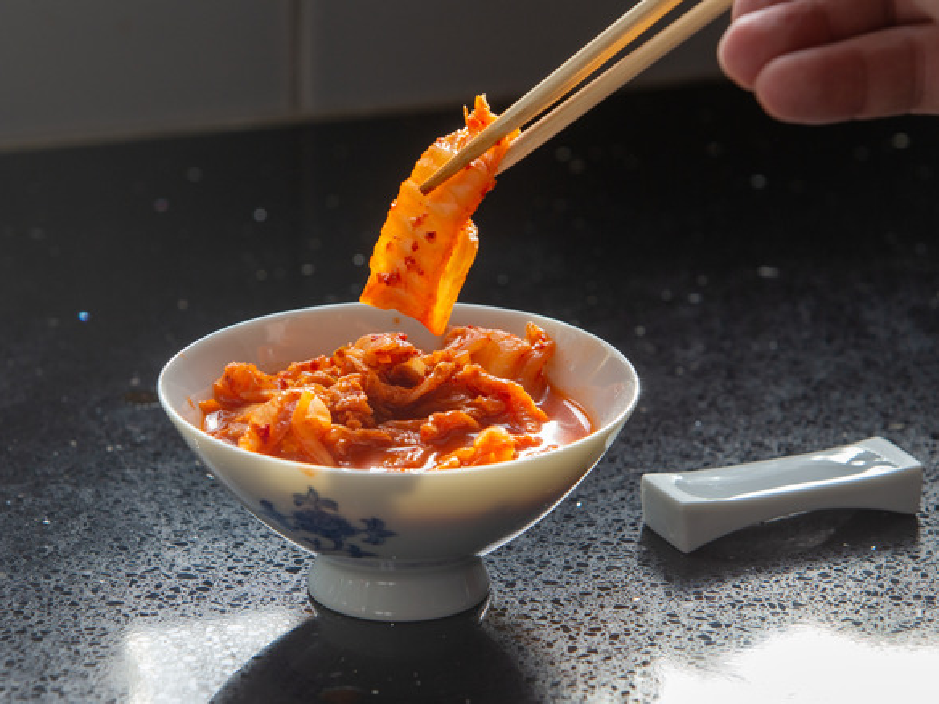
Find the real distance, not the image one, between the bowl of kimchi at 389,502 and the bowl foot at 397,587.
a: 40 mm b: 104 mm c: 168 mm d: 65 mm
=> a
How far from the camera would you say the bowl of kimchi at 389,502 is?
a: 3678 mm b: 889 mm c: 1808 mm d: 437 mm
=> d
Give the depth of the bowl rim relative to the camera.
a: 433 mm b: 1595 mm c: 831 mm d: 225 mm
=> a
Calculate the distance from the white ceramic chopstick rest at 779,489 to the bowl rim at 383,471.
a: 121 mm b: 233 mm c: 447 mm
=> a
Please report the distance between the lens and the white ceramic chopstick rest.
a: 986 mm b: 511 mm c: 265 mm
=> b
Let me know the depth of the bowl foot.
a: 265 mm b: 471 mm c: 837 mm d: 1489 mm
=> b
